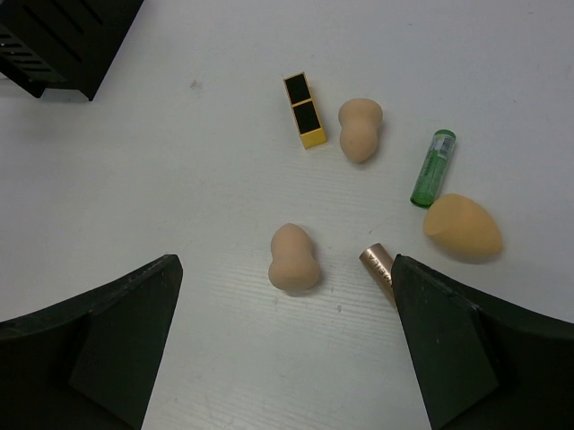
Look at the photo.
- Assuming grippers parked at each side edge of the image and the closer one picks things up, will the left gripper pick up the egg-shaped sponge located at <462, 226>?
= no
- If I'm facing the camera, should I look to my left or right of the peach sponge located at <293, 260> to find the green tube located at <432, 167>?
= left
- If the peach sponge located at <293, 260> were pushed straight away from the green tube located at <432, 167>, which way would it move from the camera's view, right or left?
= left
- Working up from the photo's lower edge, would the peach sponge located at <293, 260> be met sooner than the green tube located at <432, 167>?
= yes
